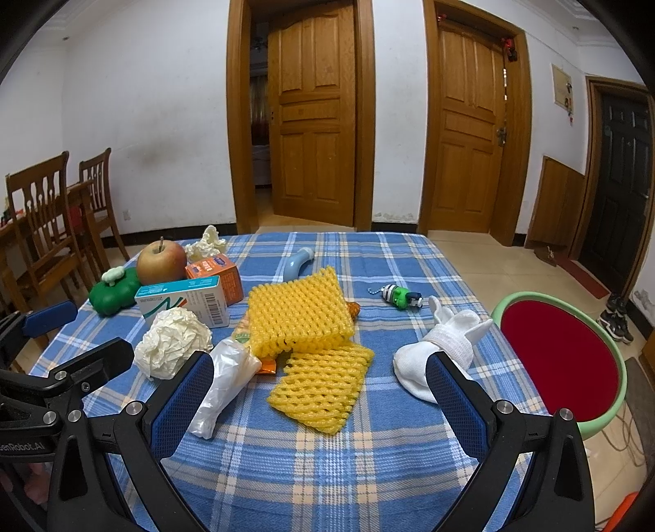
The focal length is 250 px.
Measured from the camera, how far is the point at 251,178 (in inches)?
69.52

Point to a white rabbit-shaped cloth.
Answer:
[442, 348]

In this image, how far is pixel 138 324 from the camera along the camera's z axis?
0.751ft

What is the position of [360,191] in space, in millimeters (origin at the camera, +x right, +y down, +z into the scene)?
(268, -615, 1669)

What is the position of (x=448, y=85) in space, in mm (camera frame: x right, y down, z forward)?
(972, -1494, 1325)

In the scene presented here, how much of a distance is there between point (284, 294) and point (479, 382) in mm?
185

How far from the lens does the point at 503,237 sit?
1.80 metres

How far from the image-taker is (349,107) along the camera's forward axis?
1508 millimetres

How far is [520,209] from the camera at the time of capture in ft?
5.32

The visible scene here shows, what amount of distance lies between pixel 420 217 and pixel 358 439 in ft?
6.00

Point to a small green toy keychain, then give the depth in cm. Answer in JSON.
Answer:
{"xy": [399, 295], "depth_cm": 25.0}

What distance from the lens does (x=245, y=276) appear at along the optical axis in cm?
31.5

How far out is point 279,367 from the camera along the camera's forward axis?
192 mm

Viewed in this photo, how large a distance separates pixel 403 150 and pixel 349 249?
145.1 centimetres

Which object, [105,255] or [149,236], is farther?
[149,236]

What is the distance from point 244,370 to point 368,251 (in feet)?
0.90

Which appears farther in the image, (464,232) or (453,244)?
(464,232)

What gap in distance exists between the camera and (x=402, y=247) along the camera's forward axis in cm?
38.7

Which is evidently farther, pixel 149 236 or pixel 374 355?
pixel 149 236
